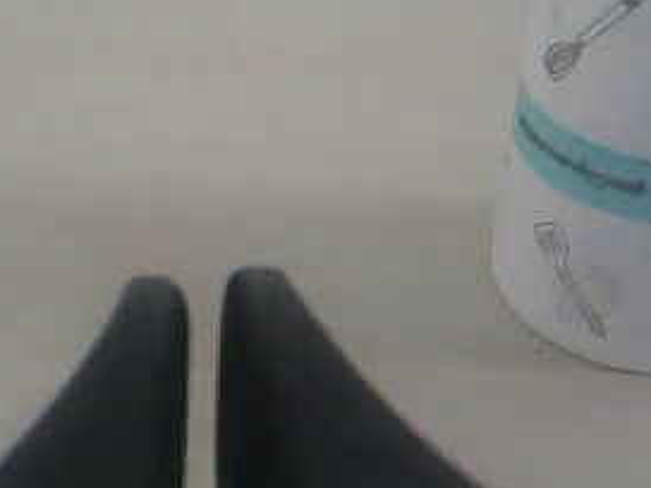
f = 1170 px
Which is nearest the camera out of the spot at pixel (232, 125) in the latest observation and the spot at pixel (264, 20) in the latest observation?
The spot at pixel (232, 125) in the latest observation is closer.

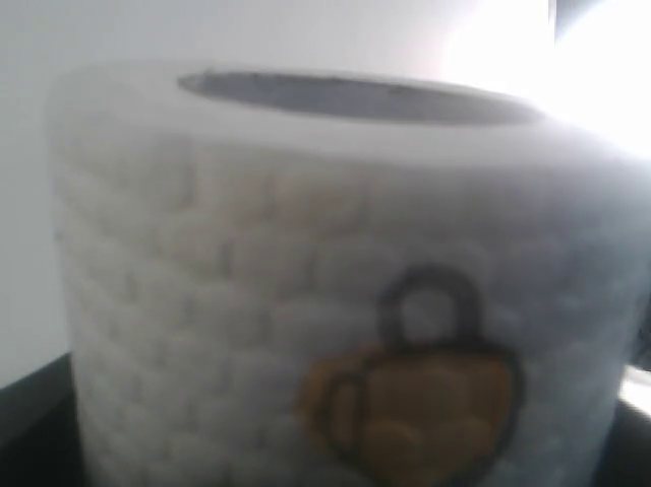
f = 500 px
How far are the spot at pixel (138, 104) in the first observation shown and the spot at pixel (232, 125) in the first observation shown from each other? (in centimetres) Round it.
My estimate is 4 centimeters.

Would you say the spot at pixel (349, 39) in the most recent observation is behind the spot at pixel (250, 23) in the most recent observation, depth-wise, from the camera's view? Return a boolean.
True

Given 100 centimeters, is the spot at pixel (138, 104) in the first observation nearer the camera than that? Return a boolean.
True

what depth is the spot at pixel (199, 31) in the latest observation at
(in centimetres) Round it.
I'd estimate 45 centimeters.

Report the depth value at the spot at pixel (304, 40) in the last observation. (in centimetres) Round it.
The camera is 53 centimeters from the spot at pixel (304, 40) in the last observation.

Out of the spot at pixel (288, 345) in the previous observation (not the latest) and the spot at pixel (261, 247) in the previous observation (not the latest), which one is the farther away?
The spot at pixel (261, 247) in the previous observation (not the latest) sits farther back.

